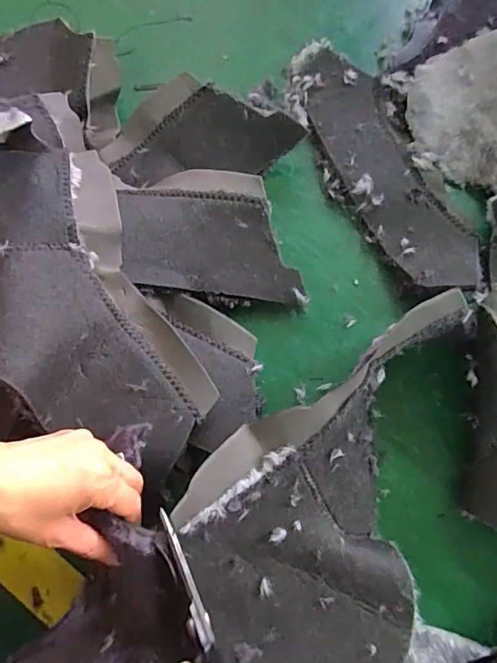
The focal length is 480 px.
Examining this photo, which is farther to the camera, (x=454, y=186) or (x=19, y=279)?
(x=454, y=186)

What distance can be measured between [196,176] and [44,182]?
0.144 metres

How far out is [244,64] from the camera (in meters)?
0.564

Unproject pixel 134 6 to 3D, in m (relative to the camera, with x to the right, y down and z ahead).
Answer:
(-0.141, -0.403, 0.589)

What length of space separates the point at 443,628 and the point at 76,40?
703 millimetres

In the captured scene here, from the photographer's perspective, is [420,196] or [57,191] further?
[420,196]

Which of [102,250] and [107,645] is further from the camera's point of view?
[102,250]

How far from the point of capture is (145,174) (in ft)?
1.654

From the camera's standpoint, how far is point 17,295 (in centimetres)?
36.4

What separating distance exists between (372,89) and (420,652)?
556mm

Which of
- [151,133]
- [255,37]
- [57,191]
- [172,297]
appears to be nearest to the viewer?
[57,191]

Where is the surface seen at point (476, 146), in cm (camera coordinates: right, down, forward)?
(24.3, -19.8, 50.9)

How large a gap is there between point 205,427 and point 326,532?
133 millimetres

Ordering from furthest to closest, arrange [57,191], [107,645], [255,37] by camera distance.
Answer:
1. [255,37]
2. [57,191]
3. [107,645]

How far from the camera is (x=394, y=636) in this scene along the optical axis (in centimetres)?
38.8

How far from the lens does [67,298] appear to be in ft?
1.266

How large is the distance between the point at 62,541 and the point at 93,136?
0.429m

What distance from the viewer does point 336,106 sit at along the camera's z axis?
21.11 inches

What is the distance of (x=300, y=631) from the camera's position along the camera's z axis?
1.246ft

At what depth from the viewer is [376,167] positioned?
51.1 centimetres

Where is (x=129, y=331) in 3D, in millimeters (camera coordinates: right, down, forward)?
(-104, 0, 417)

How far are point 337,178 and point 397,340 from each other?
0.227 m

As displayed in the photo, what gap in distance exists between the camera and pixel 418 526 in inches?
17.25
